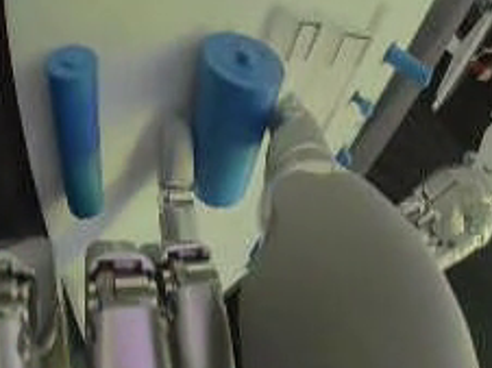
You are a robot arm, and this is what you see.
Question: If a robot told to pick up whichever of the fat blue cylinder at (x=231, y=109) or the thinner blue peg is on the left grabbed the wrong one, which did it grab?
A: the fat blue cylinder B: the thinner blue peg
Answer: A

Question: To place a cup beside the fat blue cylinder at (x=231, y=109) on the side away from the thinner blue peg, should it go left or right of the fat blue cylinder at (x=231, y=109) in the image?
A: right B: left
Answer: A

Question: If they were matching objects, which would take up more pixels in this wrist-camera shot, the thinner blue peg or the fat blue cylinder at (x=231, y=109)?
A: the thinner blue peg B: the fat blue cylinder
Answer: A

